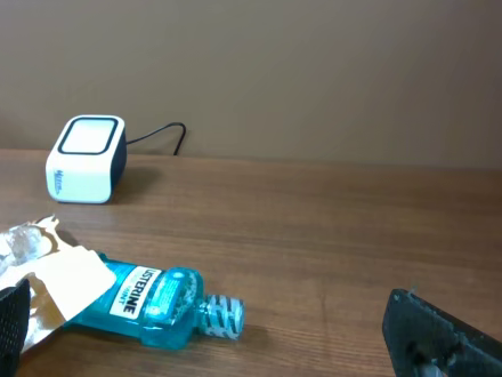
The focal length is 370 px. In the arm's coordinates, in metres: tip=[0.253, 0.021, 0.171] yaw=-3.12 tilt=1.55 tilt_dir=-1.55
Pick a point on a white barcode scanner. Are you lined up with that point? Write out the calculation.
White barcode scanner: at (87, 159)
Going straight down, the gripper lands: below the image
Offset right in the image ≈ -0.158 m
Offset up in the image ≈ 0.370 m
Image right, in the arm's axes = (cos(yaw), sin(yaw)) = (cos(-3.12), sin(-3.12)) = (-1.000, -0.022)
Image up, in the arm's axes = (-sin(yaw), cos(yaw)) = (0.022, -1.000)
Move = offset right × image right + offset up × image up = -0.158 × (-1.000, -0.022) + 0.370 × (0.022, -1.000) = (0.166, -0.367) m
New position = tip + move = (0.253, 0.021) + (0.166, -0.367) = (0.419, -0.346) m
Distance to move = √(0.166² + (-0.367)²) = 0.403 m
Lined up (within 0.02 m)? 0.403 ≥ 0.02, so no
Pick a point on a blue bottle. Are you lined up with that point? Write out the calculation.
Blue bottle: at (155, 307)
Going straight down, the gripper lands: below the image
Offset right in the image ≈ -0.039 m
Offset up in the image ≈ 0.134 m
Image right, in the arm's axes = (cos(yaw), sin(yaw)) = (cos(-3.12), sin(-3.12)) = (-1.000, -0.022)
Image up, in the arm's axes = (-sin(yaw), cos(yaw)) = (0.022, -1.000)
Move = offset right × image right + offset up × image up = -0.039 × (-1.000, -0.022) + 0.134 × (0.022, -1.000) = (0.042, -0.133) m
New position = tip + move = (0.253, 0.021) + (0.042, -0.133) = (0.295, -0.112) m
Distance to move = √(0.042² + (-0.133)²) = 0.139 m
Lined up (within 0.02 m)? 0.139 ≥ 0.02, so no
